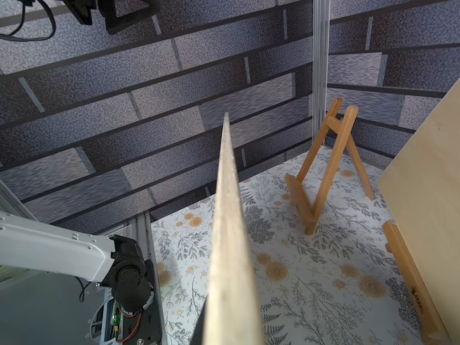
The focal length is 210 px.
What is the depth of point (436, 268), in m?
0.315
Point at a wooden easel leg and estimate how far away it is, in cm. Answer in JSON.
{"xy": [336, 104], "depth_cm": 45.2}
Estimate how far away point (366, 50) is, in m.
0.603
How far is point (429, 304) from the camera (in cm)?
29.6
